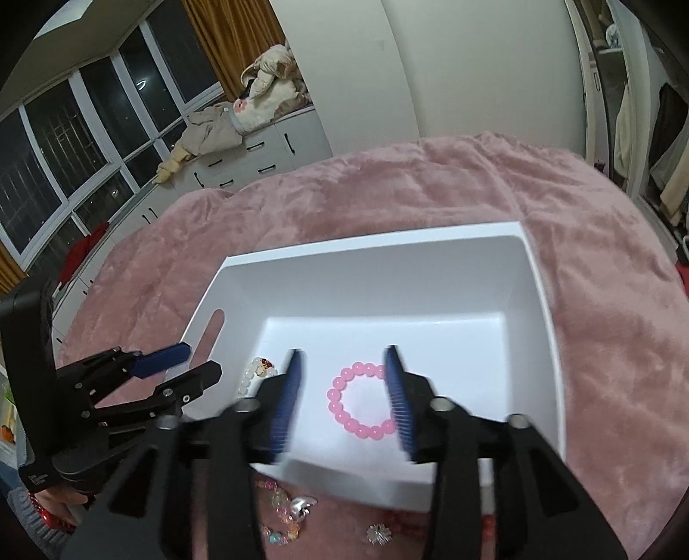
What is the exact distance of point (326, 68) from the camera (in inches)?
29.14

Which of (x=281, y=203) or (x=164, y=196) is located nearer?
(x=281, y=203)

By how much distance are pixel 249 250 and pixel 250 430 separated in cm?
38.5

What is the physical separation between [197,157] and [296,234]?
1.596 m

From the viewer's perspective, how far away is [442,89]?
0.766m

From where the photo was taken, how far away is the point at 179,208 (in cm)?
59.1

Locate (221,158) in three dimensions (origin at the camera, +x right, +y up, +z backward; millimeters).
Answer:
(-801, 835, -1456)

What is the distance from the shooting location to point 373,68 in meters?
0.718

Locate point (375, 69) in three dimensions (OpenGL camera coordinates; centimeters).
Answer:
(11.5, 78.9, -72.0)

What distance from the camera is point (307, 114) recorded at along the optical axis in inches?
46.00

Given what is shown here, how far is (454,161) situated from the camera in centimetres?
39.3

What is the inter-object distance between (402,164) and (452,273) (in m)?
0.316

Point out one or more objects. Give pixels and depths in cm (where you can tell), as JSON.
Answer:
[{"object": "white bead bracelet", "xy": [246, 379]}, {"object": "white dresser", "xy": [258, 160], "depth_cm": 144.9}, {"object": "silver ornament", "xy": [379, 534]}, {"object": "pink bead bracelet", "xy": [333, 396]}, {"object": "white box", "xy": [370, 244], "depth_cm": 20.3}, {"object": "pastel bead bracelet", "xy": [279, 508]}]

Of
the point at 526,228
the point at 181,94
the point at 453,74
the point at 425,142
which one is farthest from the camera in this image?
the point at 181,94

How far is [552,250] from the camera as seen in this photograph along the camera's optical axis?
22.8cm

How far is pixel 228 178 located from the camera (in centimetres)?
157.7

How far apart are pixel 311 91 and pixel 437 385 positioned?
107.1 cm

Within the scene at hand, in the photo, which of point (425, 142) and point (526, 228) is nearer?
point (526, 228)
